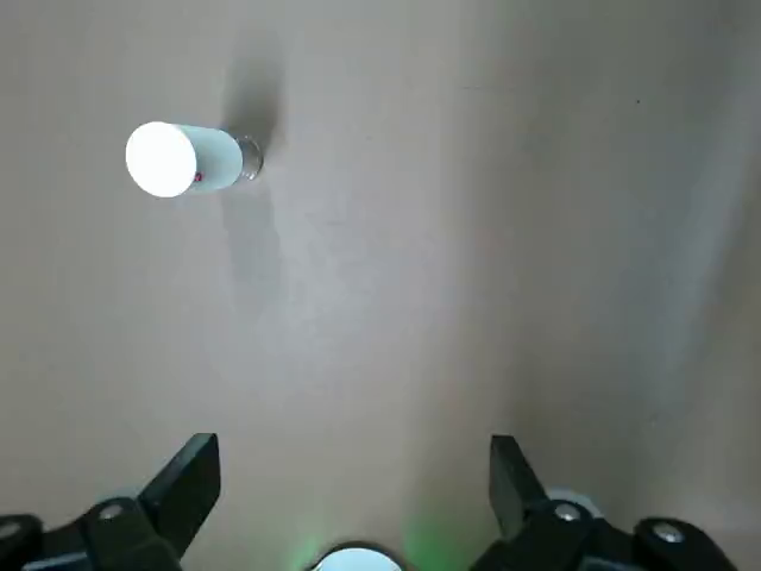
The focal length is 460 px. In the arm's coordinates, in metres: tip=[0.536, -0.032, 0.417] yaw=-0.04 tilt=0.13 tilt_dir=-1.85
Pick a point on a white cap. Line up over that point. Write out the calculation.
White cap: pixel (162, 161)
Where the gripper would land: (392, 247)
Error right in the picture ≈ -0.182 m
Error up in the picture ≈ 0.098 m
Picture right, in the arm's axes = (cos(yaw), sin(yaw)) = (cos(-0.04), sin(-0.04)) = (0.999, -0.040)
Picture up, in the arm's axes = (-sin(yaw), cos(yaw)) = (0.040, 0.999)
Move = error right × picture right + error up × picture up = -0.182 × (0.999, -0.040) + 0.098 × (0.040, 0.999) = (-0.178, 0.105) m
Goal = tip + move = (0.536, -0.032) + (-0.178, 0.105) = (0.358, 0.073) m
Length of the move = √((-0.178)² + 0.105²) = 0.207 m
Already lined up (within 0.02 m)? 0.207 ≥ 0.02, so no
